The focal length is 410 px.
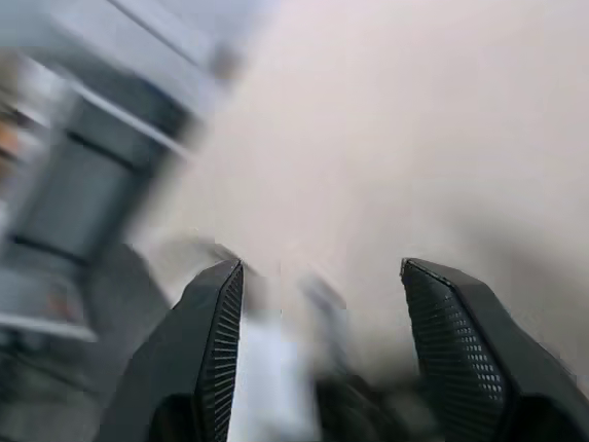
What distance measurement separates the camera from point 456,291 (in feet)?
0.26

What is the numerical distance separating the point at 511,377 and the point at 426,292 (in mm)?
30

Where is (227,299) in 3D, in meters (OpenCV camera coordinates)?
(-0.013, 0.015, 0.079)

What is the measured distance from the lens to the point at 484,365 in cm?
6.6

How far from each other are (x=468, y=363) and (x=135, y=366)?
56 millimetres

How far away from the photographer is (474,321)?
0.07 meters

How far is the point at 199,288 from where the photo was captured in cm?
7.8

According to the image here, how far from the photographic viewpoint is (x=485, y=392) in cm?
6.6

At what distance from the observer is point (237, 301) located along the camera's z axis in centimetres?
9.3

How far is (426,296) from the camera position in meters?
0.09

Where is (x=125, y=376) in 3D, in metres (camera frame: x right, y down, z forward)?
(-0.026, 0.024, 0.060)

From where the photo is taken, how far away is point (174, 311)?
72 millimetres

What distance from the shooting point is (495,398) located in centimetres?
6.4

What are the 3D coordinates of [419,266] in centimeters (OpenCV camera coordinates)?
(2.8, 1.0, 9.3)

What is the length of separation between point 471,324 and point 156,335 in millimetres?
54
